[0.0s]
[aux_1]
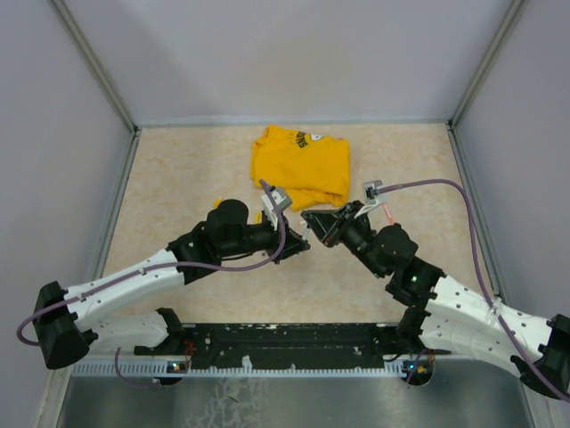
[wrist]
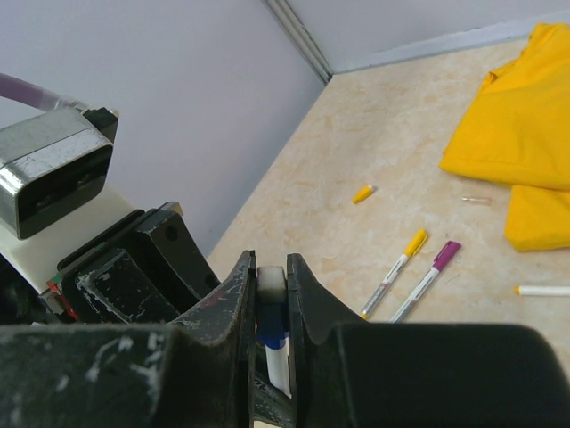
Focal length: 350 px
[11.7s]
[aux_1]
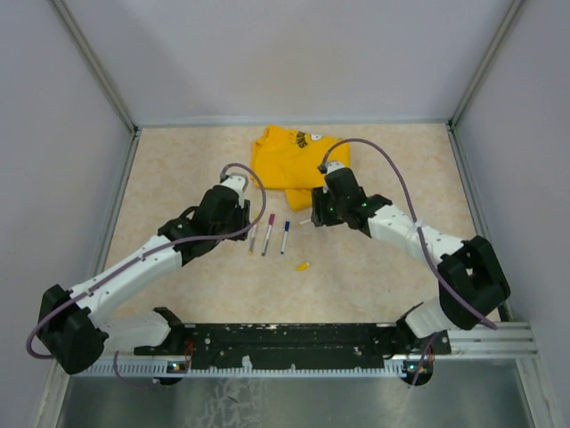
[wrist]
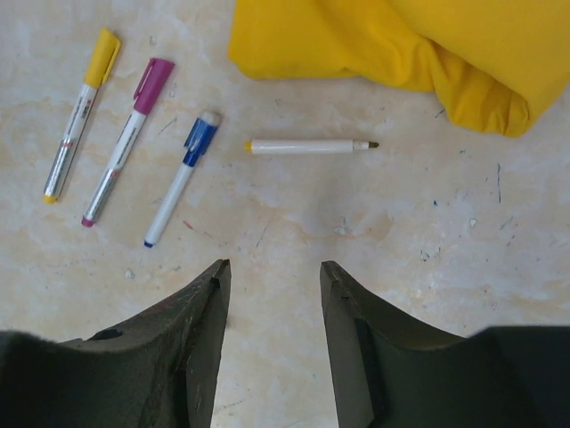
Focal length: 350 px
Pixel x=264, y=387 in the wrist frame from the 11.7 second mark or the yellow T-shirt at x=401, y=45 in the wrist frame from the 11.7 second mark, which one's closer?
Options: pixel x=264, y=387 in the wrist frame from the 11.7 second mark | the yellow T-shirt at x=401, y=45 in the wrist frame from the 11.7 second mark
the yellow T-shirt at x=401, y=45 in the wrist frame from the 11.7 second mark
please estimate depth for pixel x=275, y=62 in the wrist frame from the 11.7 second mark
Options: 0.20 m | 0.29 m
0.20 m
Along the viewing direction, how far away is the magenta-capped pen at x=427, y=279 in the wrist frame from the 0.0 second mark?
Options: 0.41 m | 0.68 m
0.41 m
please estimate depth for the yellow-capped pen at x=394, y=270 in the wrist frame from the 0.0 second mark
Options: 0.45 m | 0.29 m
0.45 m
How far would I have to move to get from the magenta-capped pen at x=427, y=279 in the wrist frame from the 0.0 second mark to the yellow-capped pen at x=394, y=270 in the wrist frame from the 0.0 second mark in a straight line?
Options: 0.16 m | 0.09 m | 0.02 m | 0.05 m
0.05 m
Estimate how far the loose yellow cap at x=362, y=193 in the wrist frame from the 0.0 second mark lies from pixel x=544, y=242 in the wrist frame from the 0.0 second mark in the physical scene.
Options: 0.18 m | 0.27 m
0.27 m
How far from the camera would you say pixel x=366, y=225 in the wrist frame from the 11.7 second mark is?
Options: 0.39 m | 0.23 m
0.23 m
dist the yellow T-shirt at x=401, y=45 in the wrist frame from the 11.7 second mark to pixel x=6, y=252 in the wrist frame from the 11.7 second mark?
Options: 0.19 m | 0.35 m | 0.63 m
0.35 m
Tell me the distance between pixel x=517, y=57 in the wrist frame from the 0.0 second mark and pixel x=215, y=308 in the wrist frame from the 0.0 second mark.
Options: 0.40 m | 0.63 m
0.63 m
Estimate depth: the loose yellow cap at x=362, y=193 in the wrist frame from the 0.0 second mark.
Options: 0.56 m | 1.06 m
0.56 m
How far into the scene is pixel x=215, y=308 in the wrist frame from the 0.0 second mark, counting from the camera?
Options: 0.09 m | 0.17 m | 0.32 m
0.09 m
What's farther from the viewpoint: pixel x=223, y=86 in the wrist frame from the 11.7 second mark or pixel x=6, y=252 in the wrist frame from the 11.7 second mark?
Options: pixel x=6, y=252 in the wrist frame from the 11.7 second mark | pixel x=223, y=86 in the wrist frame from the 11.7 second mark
pixel x=6, y=252 in the wrist frame from the 11.7 second mark
